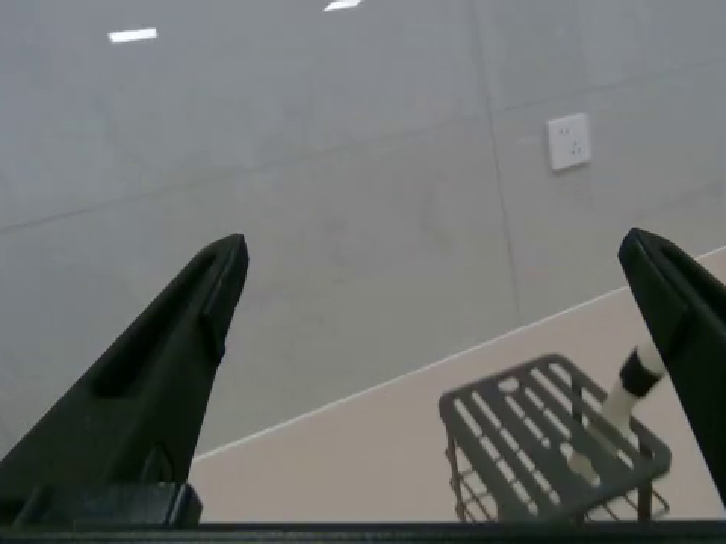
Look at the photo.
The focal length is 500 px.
Which would the camera see as farther away: the spot at pixel <371, 272> or the spot at pixel <195, 61>? Reply in plain English.
That would be the spot at pixel <371, 272>.
Which would the camera see as farther away: the spot at pixel <454, 192> or the spot at pixel <325, 38>? Reply in plain English.
That would be the spot at pixel <454, 192>.
Which would the camera see as farther away: the spot at pixel <18, 37> or the spot at pixel <374, 236>? Reply in plain English.
That would be the spot at pixel <374, 236>.
How far into the scene is the spot at pixel <103, 224>, counting from the camera? Reply in plain English.
Somewhere near 64.9 cm.
How far do you reckon the spot at pixel <18, 37> is from the spot at pixel <195, 61>? Reply in plain English.
I'd say 18.3 cm.
